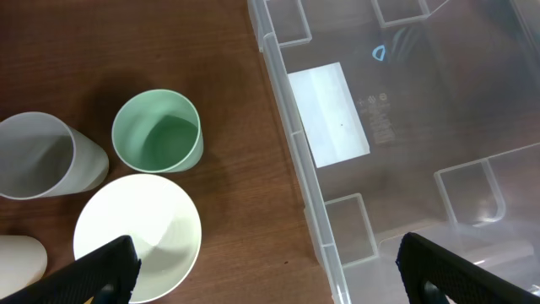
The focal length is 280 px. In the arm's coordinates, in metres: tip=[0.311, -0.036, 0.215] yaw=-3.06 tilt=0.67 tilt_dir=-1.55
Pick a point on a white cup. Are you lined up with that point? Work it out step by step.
White cup: pixel (53, 161)
Spot straight below the gripper: (259, 222)
Offset right in the picture: about -0.231 m
Offset up in the picture: about 0.064 m
Picture right, in the arm's axes = (cos(yaw), sin(yaw)) = (cos(-3.06), sin(-3.06)) = (-0.997, -0.082)
Picture up, in the arm's axes = (-sin(yaw), cos(yaw)) = (0.082, -0.997)
Move = offset right * picture right + offset up * picture up = -0.231 * (-0.997, -0.082) + 0.064 * (0.082, -0.997) = (0.236, -0.045) m
New position = tip + move = (0.311, -0.036) + (0.236, -0.045) = (0.547, -0.081) m
Length of the move = sqrt(0.236^2 + (-0.045)^2) = 0.240 m
Lined up (within 0.02 m)? 0.240 >= 0.02, so no
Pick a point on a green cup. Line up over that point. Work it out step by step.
Green cup: pixel (156, 126)
Spot straight below the gripper: (259, 222)
Offset right in the picture: about -0.118 m
Offset up in the picture: about 0.105 m
Picture right, in the arm's axes = (cos(yaw), sin(yaw)) = (cos(-3.06), sin(-3.06)) = (-0.997, -0.082)
Picture up, in the arm's axes = (-sin(yaw), cos(yaw)) = (0.082, -0.997)
Move = offset right * picture right + offset up * picture up = -0.118 * (-0.997, -0.082) + 0.105 * (0.082, -0.997) = (0.126, -0.095) m
New position = tip + move = (0.311, -0.036) + (0.126, -0.095) = (0.437, -0.131) m
Length of the move = sqrt(0.126^2 + (-0.095)^2) = 0.158 m
Already lined up (within 0.02 m)? 0.158 >= 0.02, so no
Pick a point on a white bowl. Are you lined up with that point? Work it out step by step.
White bowl: pixel (141, 207)
Spot straight below the gripper: (259, 222)
Offset right in the picture: about -0.133 m
Offset up in the picture: about 0.016 m
Picture right, in the arm's axes = (cos(yaw), sin(yaw)) = (cos(-3.06), sin(-3.06)) = (-0.997, -0.082)
Picture up, in the arm's axes = (-sin(yaw), cos(yaw)) = (0.082, -0.997)
Move = offset right * picture right + offset up * picture up = -0.133 * (-0.997, -0.082) + 0.016 * (0.082, -0.997) = (0.134, -0.005) m
New position = tip + move = (0.311, -0.036) + (0.134, -0.005) = (0.445, -0.041) m
Length of the move = sqrt(0.134^2 + (-0.005)^2) = 0.134 m
Lined up (within 0.02 m)? 0.134 >= 0.02, so no
